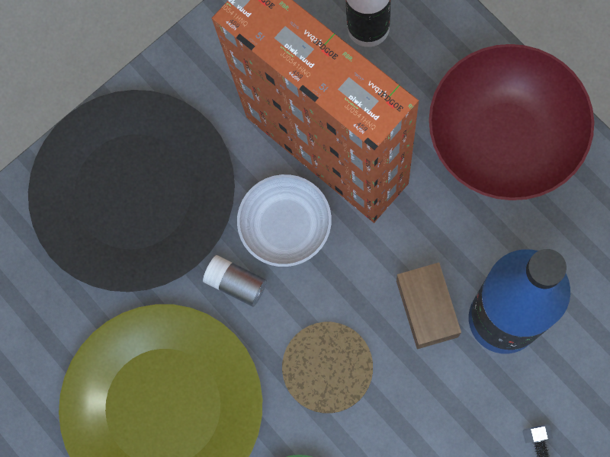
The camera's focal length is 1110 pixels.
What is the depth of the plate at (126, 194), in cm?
122.2
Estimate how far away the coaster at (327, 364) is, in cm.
117.1
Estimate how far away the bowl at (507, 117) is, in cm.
119.3
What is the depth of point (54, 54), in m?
2.30
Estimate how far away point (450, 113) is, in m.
1.22
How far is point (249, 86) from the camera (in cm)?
109.6
